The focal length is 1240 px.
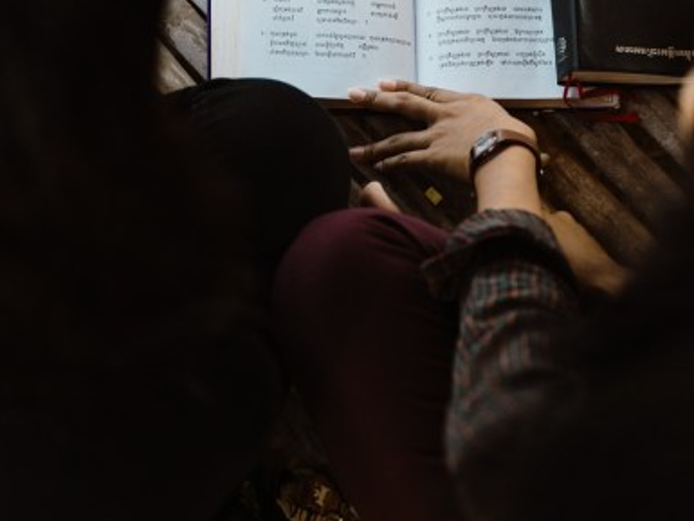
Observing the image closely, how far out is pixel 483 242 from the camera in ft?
3.46

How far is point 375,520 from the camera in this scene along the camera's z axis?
1137 millimetres

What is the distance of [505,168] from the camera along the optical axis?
4.14ft

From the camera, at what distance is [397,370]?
1.10 meters

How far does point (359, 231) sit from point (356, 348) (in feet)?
0.35

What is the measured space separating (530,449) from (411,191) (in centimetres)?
64

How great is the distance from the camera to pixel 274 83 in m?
1.22

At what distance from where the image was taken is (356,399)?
3.65ft

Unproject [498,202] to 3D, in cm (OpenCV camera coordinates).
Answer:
(15, -6, 125)

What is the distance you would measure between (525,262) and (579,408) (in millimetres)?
310

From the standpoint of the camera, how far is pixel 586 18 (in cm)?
134

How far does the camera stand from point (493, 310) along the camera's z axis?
3.27 feet

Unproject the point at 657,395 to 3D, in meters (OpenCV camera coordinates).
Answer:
(0.17, 0.07, 0.69)

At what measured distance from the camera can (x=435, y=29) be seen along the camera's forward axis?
1395 mm

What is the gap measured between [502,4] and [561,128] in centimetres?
16

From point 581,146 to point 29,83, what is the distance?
90cm

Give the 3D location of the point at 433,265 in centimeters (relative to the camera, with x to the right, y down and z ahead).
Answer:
(8, 0, 108)

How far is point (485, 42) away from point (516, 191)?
0.22 m
